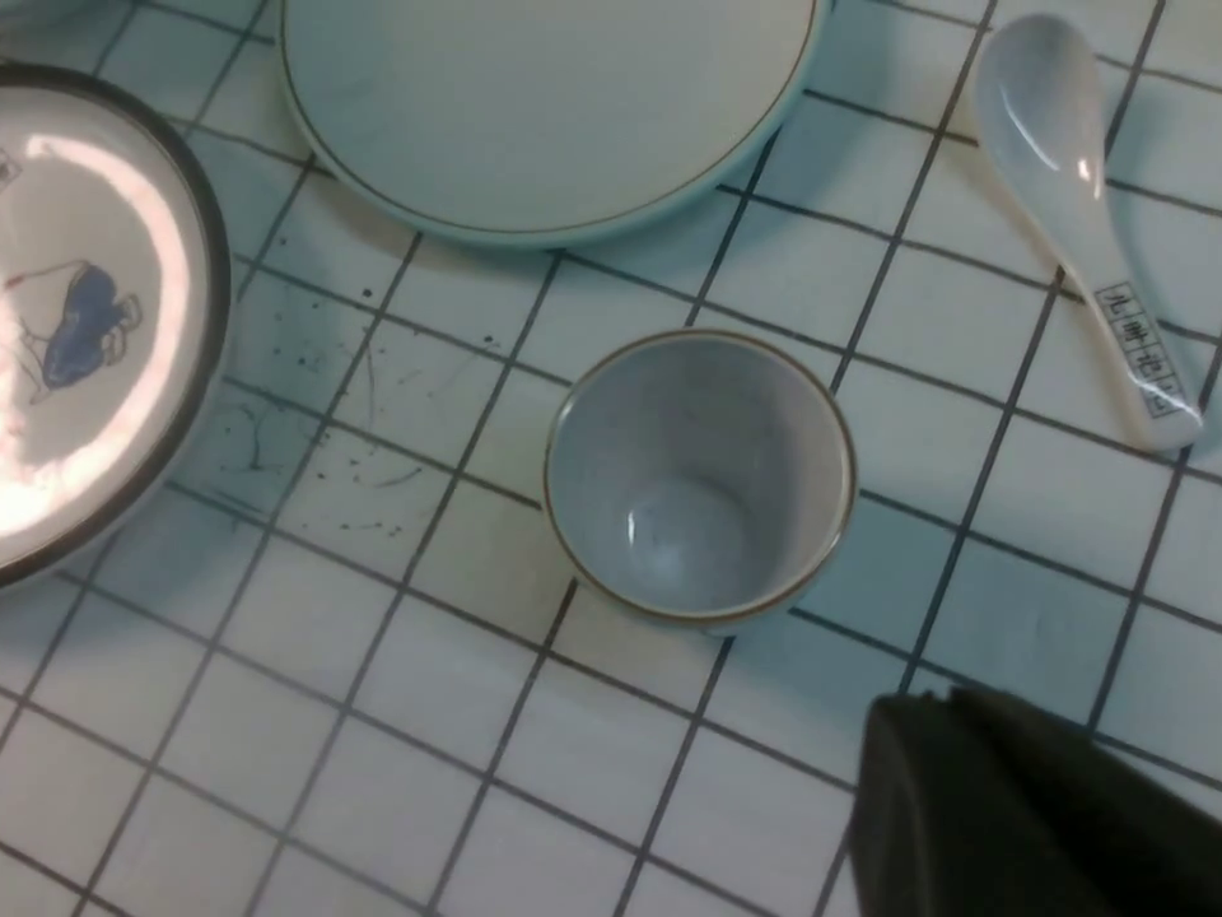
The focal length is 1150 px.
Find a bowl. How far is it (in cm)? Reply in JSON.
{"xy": [702, 462], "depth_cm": 33.1}
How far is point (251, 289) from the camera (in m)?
0.391
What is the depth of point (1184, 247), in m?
0.345
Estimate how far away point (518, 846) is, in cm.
32.5
